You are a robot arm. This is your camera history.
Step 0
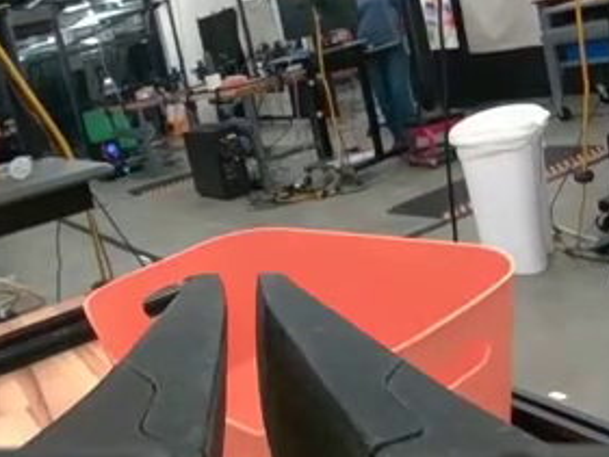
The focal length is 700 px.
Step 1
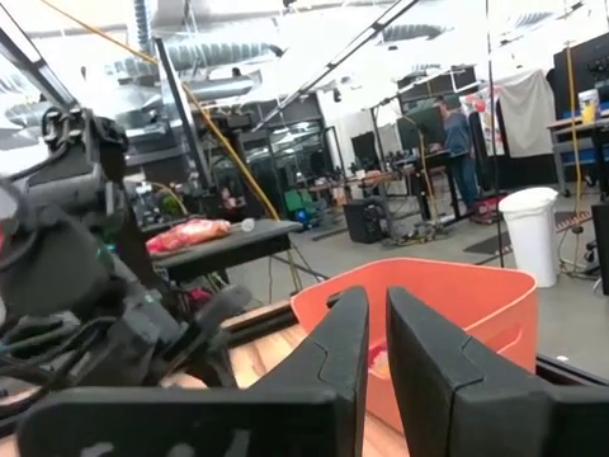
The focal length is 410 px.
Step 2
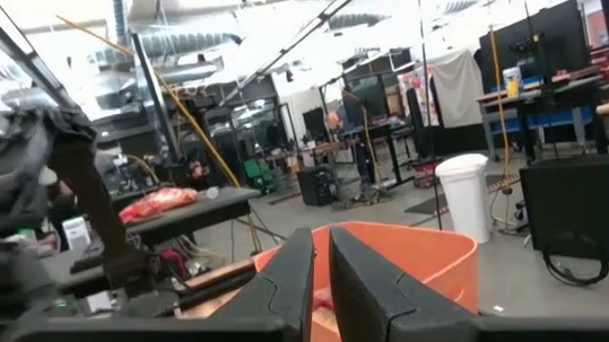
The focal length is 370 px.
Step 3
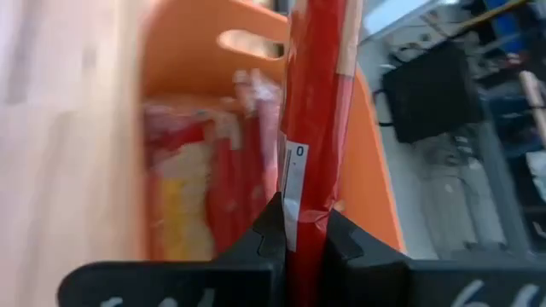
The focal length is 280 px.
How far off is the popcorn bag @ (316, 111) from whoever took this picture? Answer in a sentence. It's 0.06 m away.
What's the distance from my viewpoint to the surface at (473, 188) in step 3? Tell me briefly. Looks like 2.35 m.
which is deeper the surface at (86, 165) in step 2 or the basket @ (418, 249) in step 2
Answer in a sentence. It would be the surface at (86, 165) in step 2.
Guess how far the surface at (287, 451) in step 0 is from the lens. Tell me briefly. 0.09 m from the camera.
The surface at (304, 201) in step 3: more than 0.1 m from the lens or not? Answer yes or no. no
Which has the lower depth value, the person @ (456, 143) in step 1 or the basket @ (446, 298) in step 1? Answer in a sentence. The basket is in front.
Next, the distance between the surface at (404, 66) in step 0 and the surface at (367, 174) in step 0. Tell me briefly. 0.73 m
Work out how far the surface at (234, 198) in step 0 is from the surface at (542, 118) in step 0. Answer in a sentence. It's about 2.41 m.
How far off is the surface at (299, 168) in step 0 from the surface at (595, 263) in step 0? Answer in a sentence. It comes to 2.28 m.
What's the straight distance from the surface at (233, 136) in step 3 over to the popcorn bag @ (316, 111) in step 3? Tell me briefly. Somewhere around 0.15 m.
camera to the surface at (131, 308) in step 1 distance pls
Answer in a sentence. I'd say 0.35 m.
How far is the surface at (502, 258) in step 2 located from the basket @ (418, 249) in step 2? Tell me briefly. roughly 2.14 m
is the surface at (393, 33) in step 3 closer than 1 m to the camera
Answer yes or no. no
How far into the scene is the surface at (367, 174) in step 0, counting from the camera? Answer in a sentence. The camera is 4.68 m from the surface at (367, 174) in step 0.
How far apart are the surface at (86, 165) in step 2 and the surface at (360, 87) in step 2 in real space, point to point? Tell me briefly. Best guess: 4.17 m.
